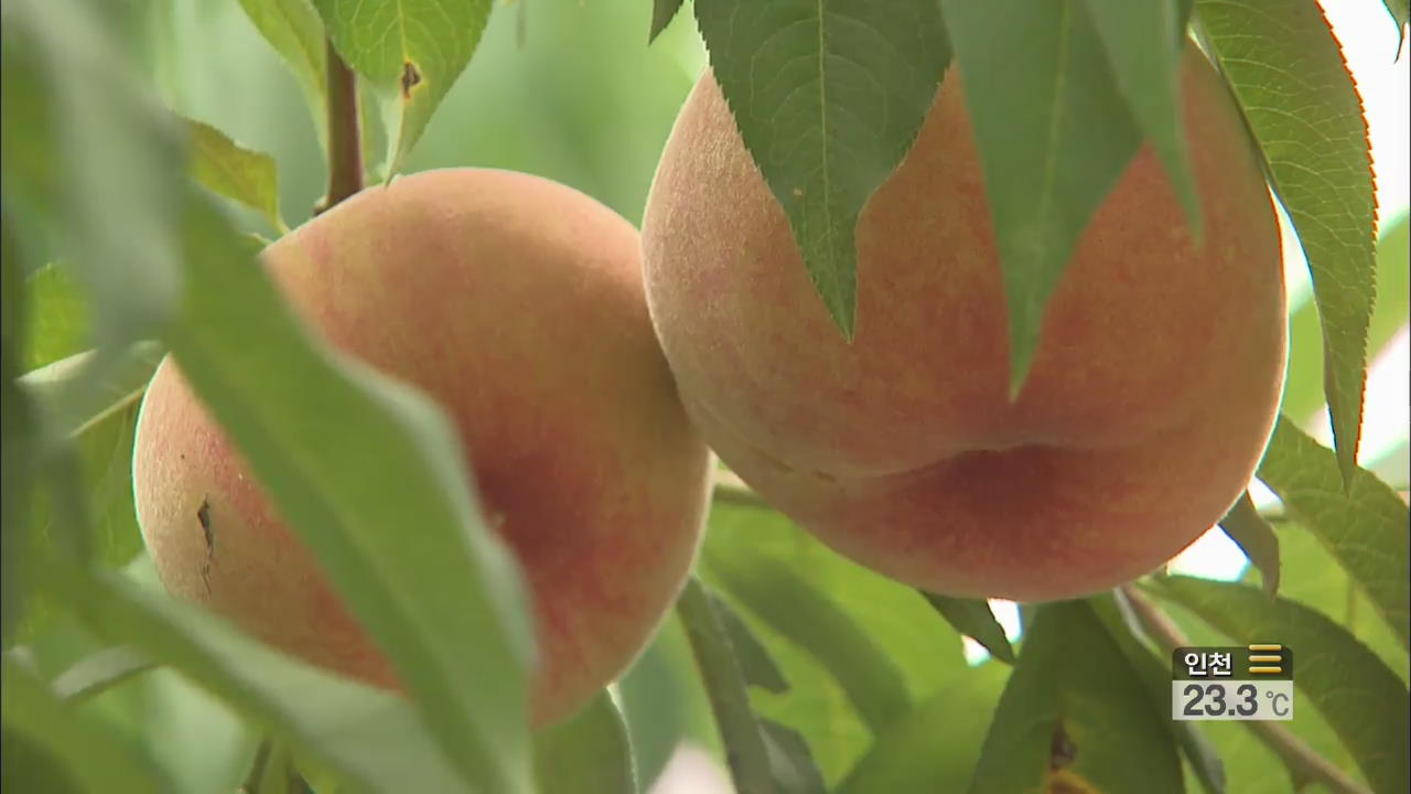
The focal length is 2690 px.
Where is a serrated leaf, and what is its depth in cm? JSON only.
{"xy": [817, 632], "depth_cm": 44.7}
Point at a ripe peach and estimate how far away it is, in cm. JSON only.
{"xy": [941, 360], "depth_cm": 31.2}
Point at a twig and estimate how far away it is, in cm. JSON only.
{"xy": [342, 131], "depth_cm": 37.6}
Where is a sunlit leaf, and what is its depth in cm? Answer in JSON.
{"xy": [236, 171], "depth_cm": 39.5}
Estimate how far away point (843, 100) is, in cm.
29.8
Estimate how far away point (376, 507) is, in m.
0.218
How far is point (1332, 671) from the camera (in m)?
0.415
